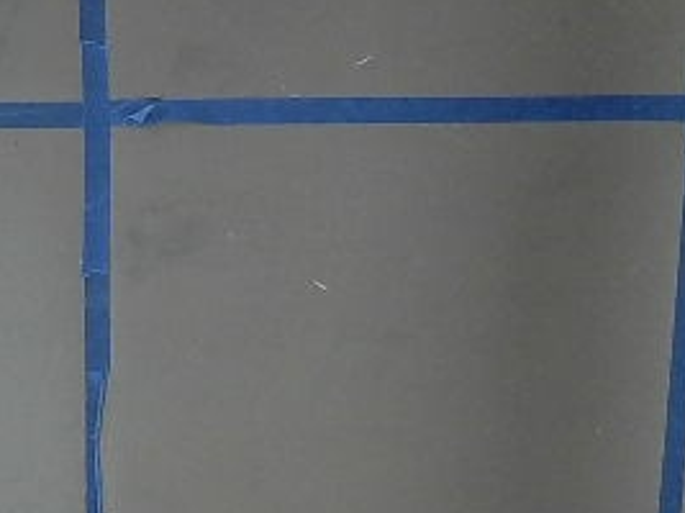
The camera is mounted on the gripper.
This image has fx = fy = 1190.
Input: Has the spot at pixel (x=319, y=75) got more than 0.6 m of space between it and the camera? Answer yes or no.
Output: No.
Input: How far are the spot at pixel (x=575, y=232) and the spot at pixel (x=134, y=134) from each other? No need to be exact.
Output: 0.18 m.
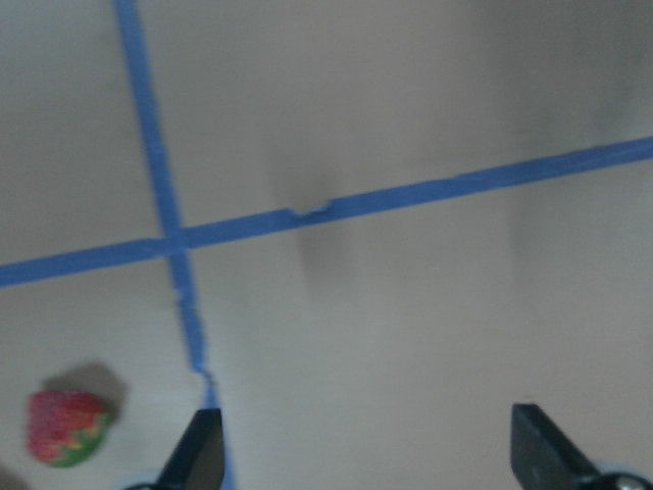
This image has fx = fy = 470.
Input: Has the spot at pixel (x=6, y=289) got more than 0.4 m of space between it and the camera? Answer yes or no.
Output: No.
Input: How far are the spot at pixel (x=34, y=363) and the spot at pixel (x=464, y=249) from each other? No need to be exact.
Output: 0.21 m.
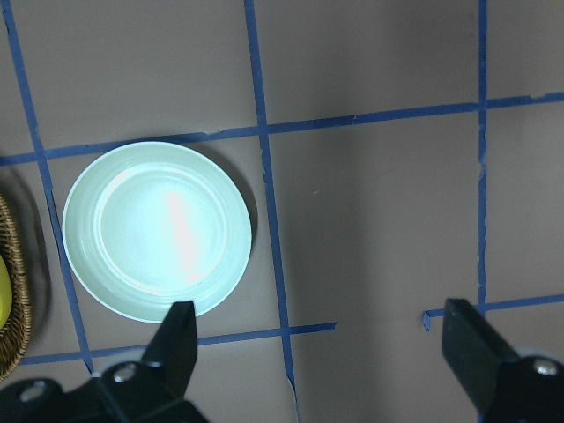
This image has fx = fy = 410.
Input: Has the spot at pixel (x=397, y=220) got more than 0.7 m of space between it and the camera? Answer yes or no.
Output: No.
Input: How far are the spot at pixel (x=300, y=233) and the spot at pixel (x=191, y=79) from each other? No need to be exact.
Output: 0.20 m.
